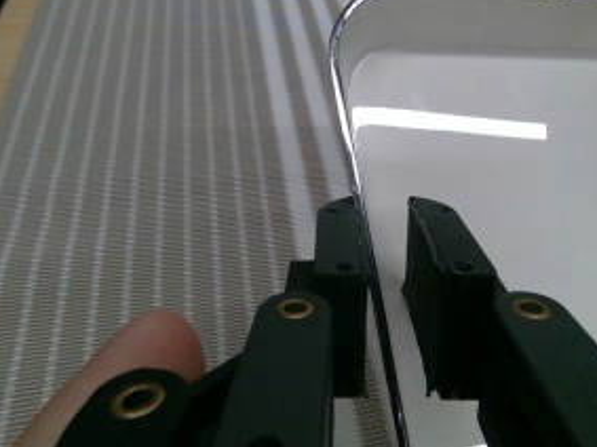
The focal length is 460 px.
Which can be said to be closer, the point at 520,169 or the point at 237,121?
the point at 520,169

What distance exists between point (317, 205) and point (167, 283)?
0.268 ft

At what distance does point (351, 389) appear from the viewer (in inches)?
3.10

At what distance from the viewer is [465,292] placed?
0.067 metres

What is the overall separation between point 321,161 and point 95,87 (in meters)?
0.144

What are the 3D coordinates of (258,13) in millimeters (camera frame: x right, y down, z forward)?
(-30, -159, 345)

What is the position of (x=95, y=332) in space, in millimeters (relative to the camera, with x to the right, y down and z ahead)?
(-82, 44, 196)

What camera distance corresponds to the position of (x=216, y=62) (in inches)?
12.08

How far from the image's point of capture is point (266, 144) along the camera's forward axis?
263 mm

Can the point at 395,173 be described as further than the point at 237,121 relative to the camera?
No

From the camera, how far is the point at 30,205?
0.231m

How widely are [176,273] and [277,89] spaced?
14.1 centimetres

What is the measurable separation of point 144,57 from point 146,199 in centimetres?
12.0

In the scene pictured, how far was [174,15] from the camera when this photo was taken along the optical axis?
33.6 centimetres

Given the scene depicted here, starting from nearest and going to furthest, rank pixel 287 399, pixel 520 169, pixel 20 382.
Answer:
pixel 287 399
pixel 520 169
pixel 20 382

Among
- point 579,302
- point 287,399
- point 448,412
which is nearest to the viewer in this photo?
point 287,399

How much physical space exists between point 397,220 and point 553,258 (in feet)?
0.174

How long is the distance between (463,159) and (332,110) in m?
0.142

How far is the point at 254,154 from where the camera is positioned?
0.848 feet

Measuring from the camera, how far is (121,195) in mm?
237

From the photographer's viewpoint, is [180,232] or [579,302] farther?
[180,232]

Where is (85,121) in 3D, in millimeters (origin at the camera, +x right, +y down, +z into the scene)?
(-118, -57, 267)

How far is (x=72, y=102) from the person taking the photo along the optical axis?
10.85 inches
